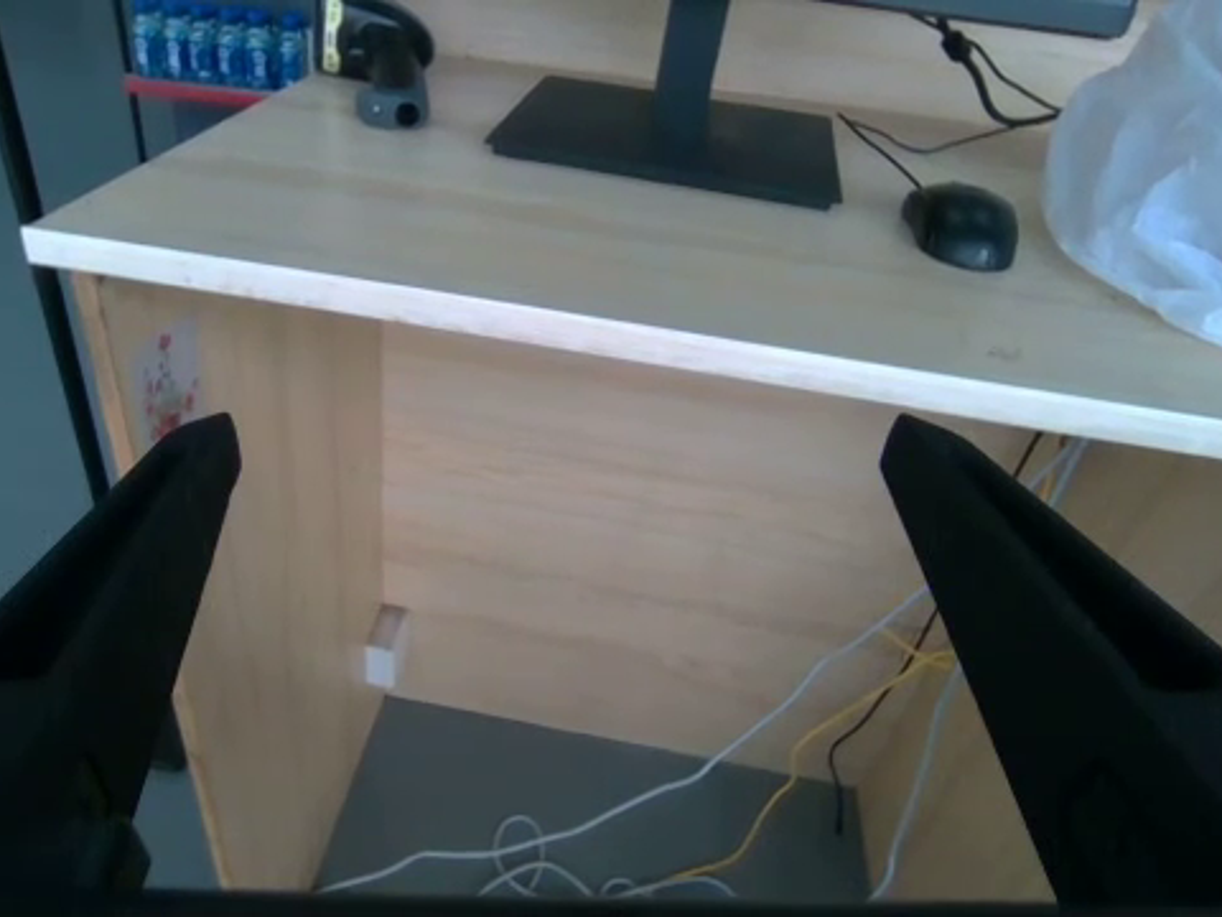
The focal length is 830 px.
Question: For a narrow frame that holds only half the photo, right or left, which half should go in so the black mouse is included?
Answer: right

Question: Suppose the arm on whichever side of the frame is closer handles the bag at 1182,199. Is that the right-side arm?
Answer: yes

